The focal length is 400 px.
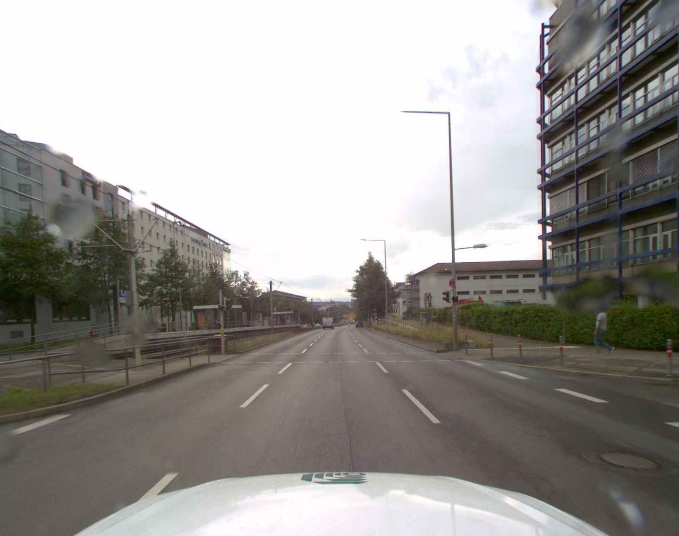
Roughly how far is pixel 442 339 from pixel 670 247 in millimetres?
11830

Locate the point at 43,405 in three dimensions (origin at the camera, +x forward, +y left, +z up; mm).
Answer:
(6664, 5336, -2428)

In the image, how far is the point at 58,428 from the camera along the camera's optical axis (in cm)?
562

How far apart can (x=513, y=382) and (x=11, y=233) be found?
135 feet

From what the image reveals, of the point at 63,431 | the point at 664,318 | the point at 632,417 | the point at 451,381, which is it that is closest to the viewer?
the point at 63,431

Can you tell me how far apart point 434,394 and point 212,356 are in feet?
41.2

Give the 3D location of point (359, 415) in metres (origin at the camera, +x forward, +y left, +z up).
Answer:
(6.22, -0.31, -2.40)

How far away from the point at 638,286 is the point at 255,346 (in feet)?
72.7

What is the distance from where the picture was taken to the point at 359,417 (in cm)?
612

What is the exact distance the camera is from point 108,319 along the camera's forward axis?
185ft

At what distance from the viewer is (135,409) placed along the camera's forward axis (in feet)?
22.3

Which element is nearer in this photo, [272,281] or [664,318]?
[664,318]

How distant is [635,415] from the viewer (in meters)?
5.98

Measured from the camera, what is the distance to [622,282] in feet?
75.9

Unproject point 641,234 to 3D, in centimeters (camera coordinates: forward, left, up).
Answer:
(2326, -1694, 172)

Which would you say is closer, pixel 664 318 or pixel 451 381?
pixel 451 381

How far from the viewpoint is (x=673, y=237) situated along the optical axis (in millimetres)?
21072

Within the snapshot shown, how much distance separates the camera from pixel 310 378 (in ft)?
34.2

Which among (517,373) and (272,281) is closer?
(517,373)

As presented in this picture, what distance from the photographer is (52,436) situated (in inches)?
205

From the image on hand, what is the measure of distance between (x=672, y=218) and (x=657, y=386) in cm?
1696

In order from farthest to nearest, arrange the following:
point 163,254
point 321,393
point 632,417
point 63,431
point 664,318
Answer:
point 163,254
point 664,318
point 321,393
point 632,417
point 63,431

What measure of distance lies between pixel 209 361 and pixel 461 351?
1127cm
